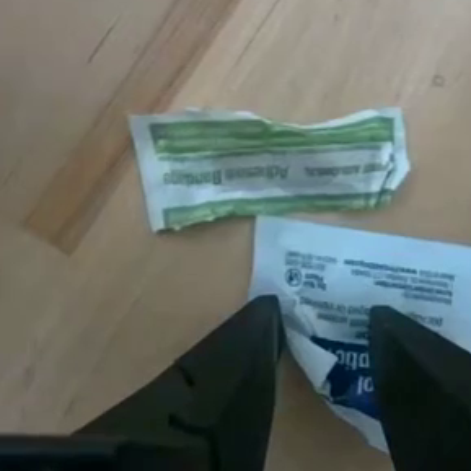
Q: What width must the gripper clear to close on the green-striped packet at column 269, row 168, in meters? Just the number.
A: 0.019
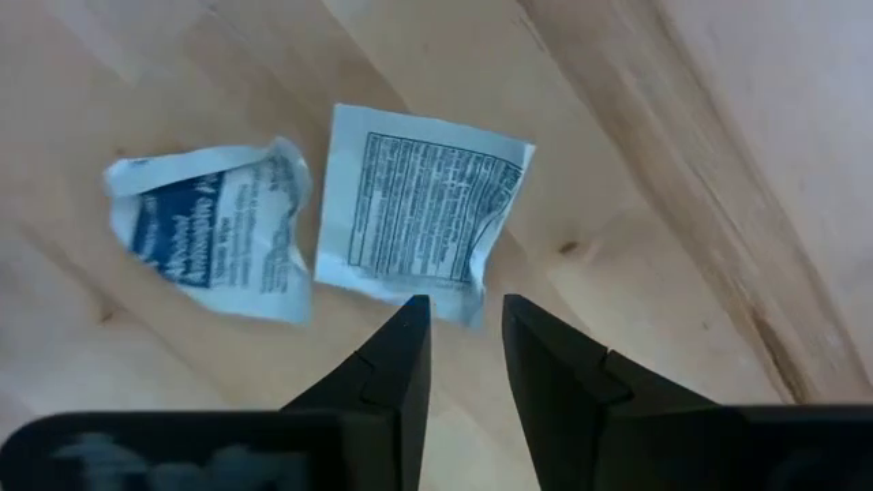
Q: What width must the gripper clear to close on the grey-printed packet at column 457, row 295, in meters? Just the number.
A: 0.044
